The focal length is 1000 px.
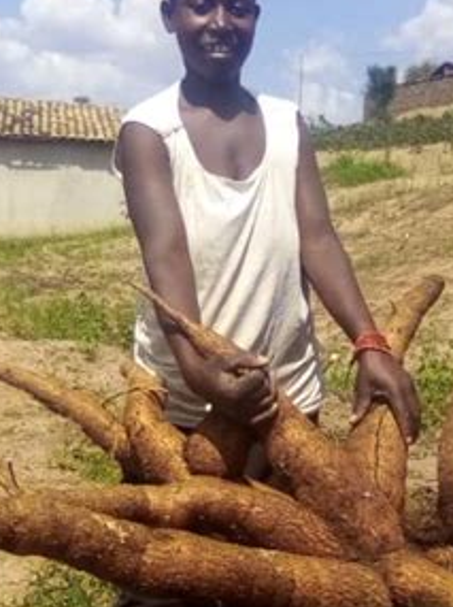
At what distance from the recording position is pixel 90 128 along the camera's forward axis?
22.2m

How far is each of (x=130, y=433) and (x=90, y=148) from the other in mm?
19752

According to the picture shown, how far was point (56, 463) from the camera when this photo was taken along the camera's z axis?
5.02 m

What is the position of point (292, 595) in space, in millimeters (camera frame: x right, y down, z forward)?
(120, 534, 1783)

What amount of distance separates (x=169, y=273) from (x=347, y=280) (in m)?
0.47

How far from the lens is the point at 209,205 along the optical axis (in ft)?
7.39

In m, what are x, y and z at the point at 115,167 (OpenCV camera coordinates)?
(-0.25, -0.31, 2.34)

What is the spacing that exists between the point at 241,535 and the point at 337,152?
78.5 feet

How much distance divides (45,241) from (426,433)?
14.7 meters

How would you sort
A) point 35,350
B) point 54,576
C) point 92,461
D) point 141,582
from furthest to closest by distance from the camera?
1. point 35,350
2. point 92,461
3. point 54,576
4. point 141,582

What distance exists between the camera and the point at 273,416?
2.02 m

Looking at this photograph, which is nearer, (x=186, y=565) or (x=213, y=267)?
(x=186, y=565)

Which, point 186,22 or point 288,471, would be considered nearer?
point 288,471

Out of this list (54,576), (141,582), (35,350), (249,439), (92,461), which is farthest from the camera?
(35,350)

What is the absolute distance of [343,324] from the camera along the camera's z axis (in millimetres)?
2361

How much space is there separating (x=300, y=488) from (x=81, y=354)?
5974mm

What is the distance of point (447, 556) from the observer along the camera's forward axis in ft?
6.38

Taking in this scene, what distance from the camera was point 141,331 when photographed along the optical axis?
94.4 inches

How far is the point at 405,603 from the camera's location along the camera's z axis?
183 cm

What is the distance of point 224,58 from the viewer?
2366mm

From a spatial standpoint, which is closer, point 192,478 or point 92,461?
point 192,478

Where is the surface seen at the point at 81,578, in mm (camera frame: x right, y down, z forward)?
(-490, 926, 3312)

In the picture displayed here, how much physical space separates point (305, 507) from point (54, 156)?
65.1ft
